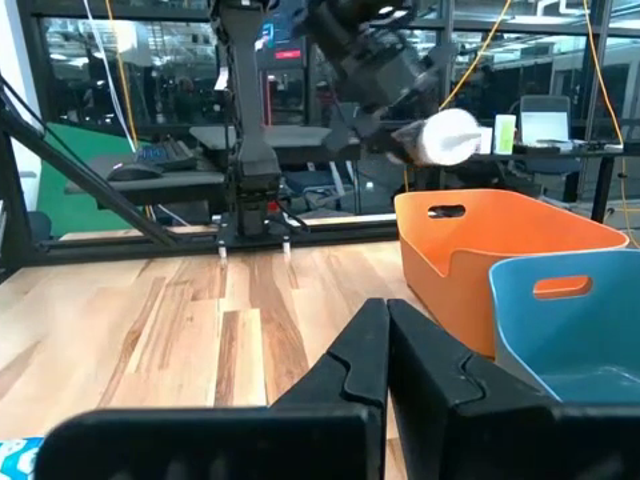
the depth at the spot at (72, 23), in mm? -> That's 3174 millimeters.
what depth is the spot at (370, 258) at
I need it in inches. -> The depth is 28.7 inches.
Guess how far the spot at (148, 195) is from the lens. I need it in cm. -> I'd say 106.8 centimeters.
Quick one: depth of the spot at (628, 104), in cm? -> That's 393.6 centimeters.
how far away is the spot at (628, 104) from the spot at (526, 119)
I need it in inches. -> ~83.7 inches
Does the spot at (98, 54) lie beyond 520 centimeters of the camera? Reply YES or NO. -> NO
